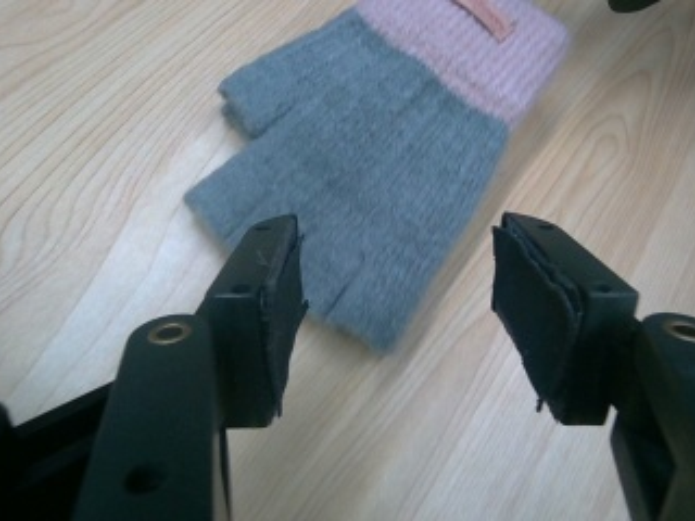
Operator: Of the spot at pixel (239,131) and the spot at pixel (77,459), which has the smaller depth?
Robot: spot at pixel (77,459)
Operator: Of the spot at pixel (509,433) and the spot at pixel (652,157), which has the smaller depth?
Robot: spot at pixel (509,433)
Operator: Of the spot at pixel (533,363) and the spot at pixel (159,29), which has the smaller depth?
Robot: spot at pixel (533,363)
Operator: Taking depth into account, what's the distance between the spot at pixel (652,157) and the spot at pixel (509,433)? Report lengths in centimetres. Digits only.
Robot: 14.7
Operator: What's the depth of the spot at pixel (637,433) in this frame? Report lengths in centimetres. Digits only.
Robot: 6.9
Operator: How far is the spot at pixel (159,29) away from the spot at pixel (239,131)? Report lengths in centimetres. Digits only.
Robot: 6.9
